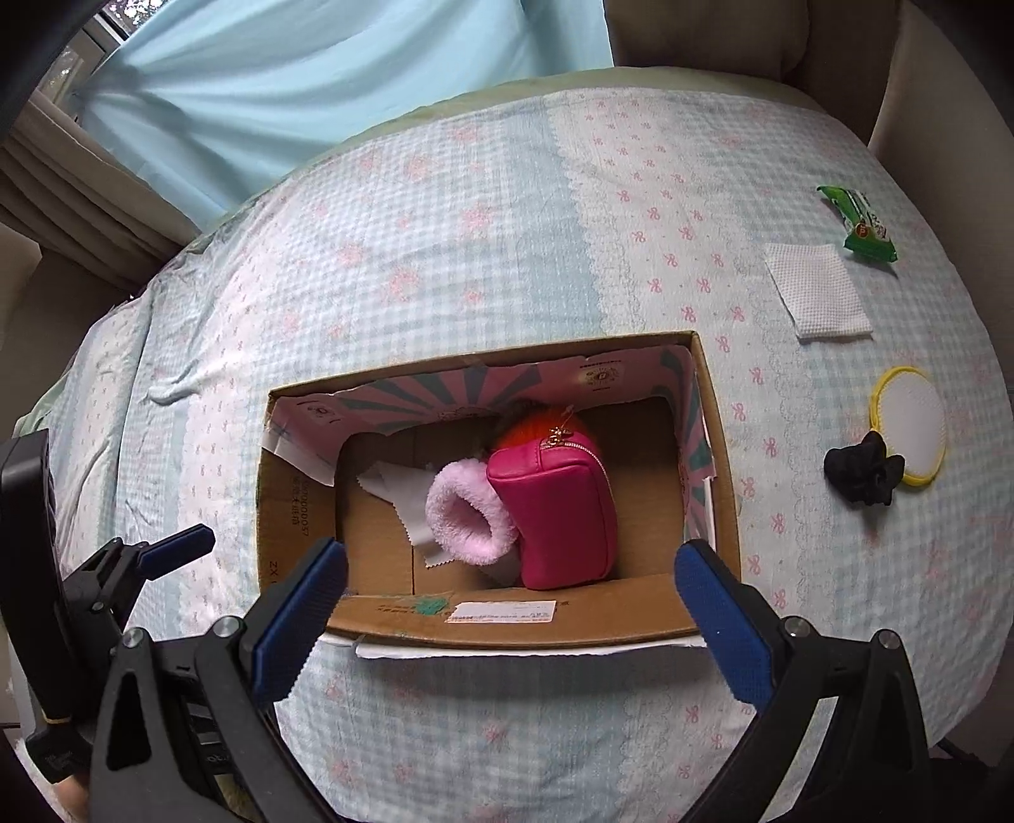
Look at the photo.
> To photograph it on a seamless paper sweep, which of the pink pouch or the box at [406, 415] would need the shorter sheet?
the pink pouch
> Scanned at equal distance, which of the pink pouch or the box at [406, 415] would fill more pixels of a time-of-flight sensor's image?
the box
